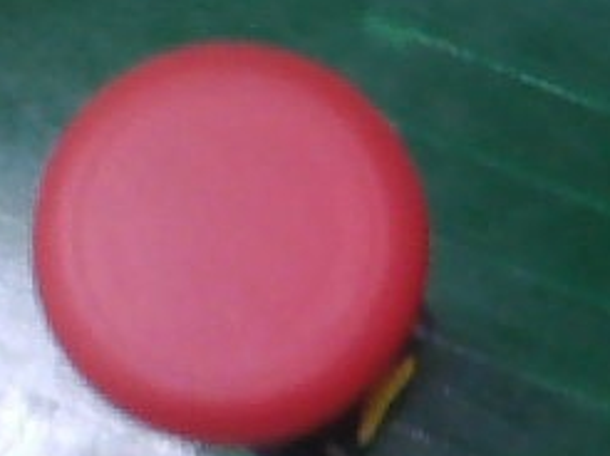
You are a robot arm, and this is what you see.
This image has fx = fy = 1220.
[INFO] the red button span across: 3.6 cm
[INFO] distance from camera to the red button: 11.2 cm
